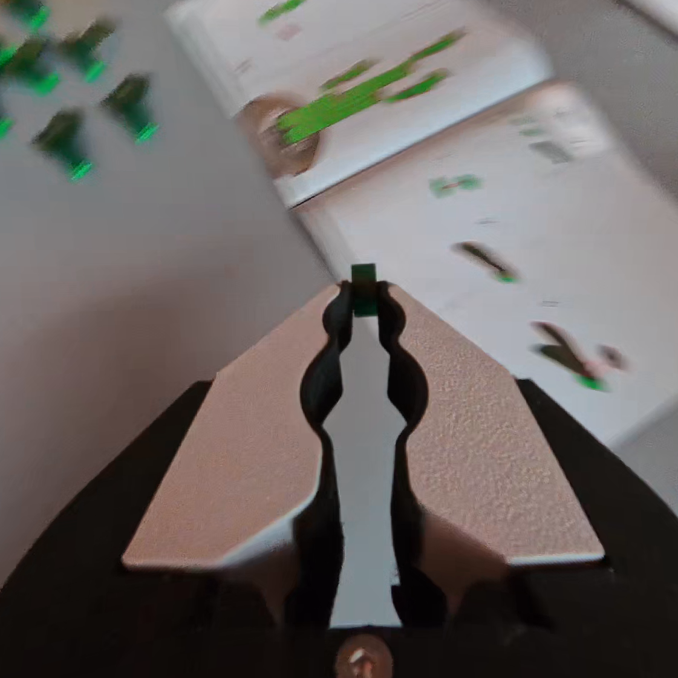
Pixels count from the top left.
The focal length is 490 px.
The distance from the camera to point x=166, y=43 is 33.0 centimetres.
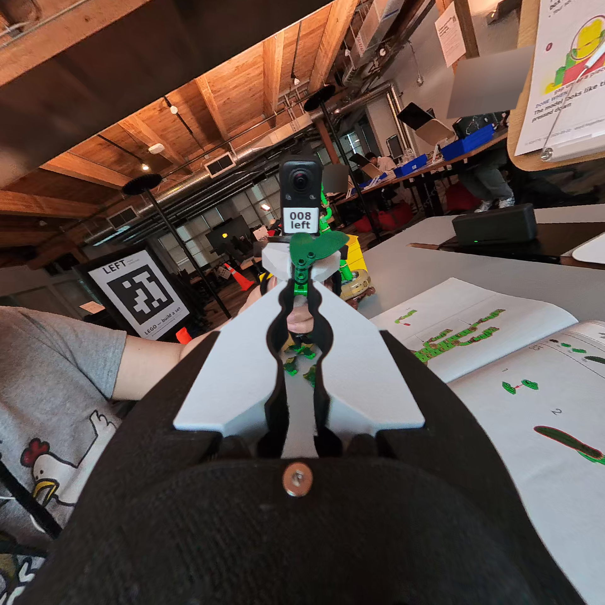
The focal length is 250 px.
The distance from the camera to point x=238, y=8 is 224.1 centimetres.
